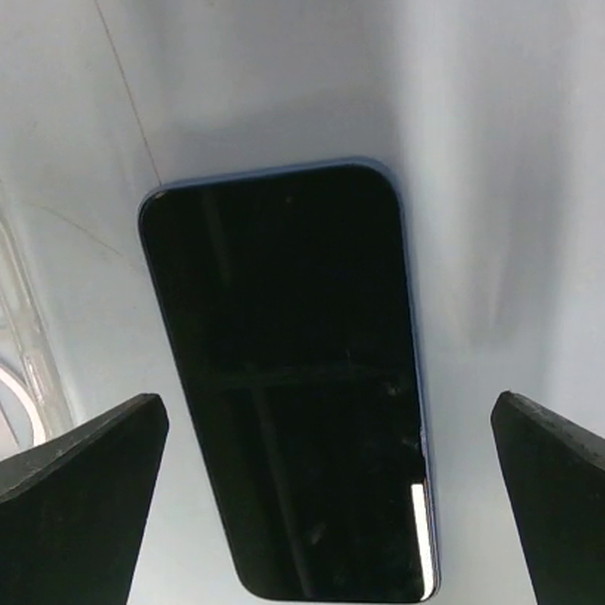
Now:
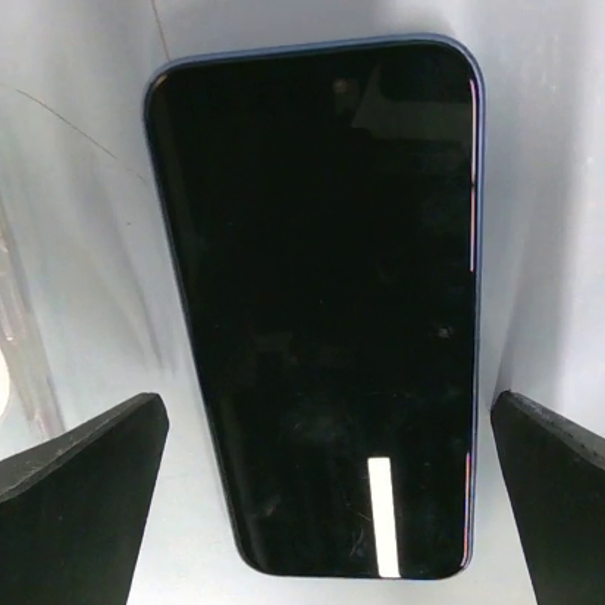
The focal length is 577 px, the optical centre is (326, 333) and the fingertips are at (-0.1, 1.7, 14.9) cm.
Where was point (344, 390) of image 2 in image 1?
[316, 439]
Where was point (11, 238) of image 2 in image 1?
[43, 322]
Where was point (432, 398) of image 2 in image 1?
[389, 446]
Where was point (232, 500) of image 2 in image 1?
[230, 531]
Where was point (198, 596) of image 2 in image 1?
out of view
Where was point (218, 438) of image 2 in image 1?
[215, 480]
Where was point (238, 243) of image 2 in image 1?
[219, 322]
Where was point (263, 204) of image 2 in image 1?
[237, 292]
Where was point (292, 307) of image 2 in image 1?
[267, 372]
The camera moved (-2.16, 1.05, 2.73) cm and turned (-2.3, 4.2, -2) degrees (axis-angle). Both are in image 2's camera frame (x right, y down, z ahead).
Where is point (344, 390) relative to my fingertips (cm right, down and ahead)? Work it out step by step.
Same point in image 1: (316, 439)
Lens distortion: small
With the camera's turn undone = (316, 439) rotated by (2.3, -4.2, 2) degrees = (270, 414)
Parallax in x = 270 - 344 = -74 px
Pixels from centre = 270 - 326 = -56 px
Depth = (focal length × move right - pixels from centre × move ahead) / parallax = (577 × (-2.16) - (-56) × 2.73) / (-74) = (-1246.32 - (-152.88)) / (-74) = -1093.44 / (-74) = 14.8 cm
Right of the camera = (x - centre x) × depth / focal length = (344 - 326) × 14.8 / 577 = 0.5 cm
Down from the camera = (y - centre y) × depth / focal length = (390 - 333) × 14.8 / 577 = 1.5 cm
From the fingertips = (right, down, depth) - fingertips = (0.5, 1.5, 14.8) - (-0.1, 1.7, 14.9) = (0.6, -0.2, -0.1) cm
Between the fingers? yes
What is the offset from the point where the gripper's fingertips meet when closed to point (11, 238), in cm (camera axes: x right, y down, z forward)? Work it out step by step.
Same point in image 1: (43, 322)
Lens distortion: small
With the camera's turn undone = (43, 322) rotated by (2.3, -4.2, 2) degrees = (-11, 287)
Parallax in y = 287 - 238 = 49 px
Pixels from centre = 287 - 333 = -46 px
Depth = (focal length × move down - pixels from centre × move ahead) / parallax = (577 × 1.05 - (-46) × 2.73) / 49 = (605.85 - (-125.58)) / 49 = 731.43 / 49 = 14.9 cm
Right of the camera = (x - centre x) × depth / focal length = (11 - 326) × 14.9 / 577 = -8.1 cm
Down from the camera = (y - centre y) × depth / focal length = (238 - 333) × 14.9 / 577 = -2.5 cm
From the fingertips = (right, down, depth) - fingertips = (-8.1, -2.5, 14.9) - (-0.1, 1.7, 14.9) = (-8.0, -4.2, 0.0) cm
Between the fingers? no
